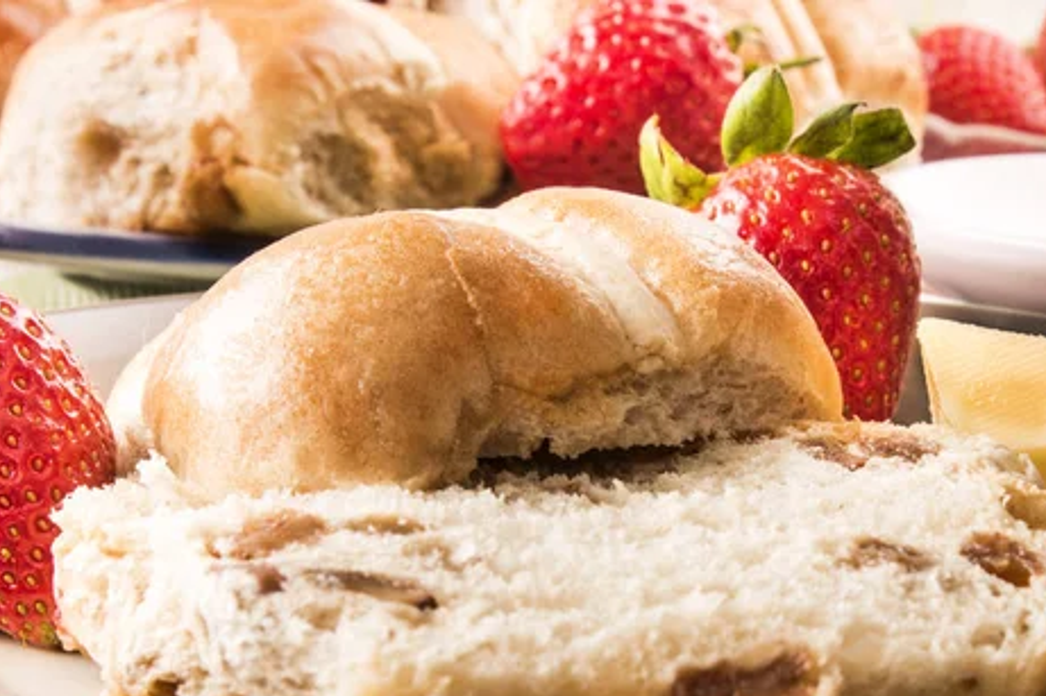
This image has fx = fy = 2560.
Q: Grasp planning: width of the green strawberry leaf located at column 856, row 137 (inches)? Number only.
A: 0.3
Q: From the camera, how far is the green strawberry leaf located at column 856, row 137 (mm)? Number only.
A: 330
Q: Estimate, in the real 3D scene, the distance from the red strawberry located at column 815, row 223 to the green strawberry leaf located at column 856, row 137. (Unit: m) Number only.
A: 0.021
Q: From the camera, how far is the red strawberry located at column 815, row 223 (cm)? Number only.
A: 31.4
